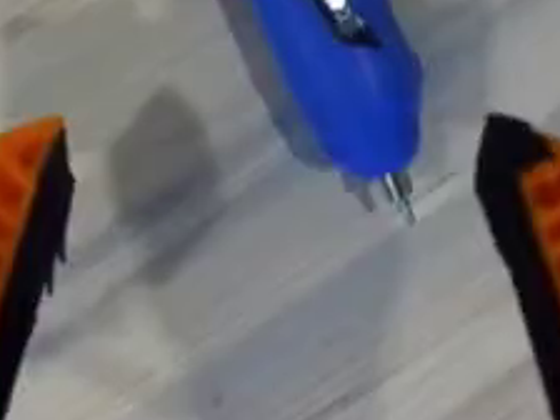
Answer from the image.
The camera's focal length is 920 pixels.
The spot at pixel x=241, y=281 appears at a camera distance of 363mm.
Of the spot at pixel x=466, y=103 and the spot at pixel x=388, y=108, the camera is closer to the spot at pixel x=388, y=108.
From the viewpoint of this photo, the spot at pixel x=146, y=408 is 366mm away.
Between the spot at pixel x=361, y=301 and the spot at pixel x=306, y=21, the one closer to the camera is the spot at pixel x=306, y=21.
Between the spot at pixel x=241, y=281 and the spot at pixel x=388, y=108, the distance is 94mm.
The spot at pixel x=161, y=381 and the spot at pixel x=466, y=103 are 164mm apart.
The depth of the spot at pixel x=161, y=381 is 365mm.
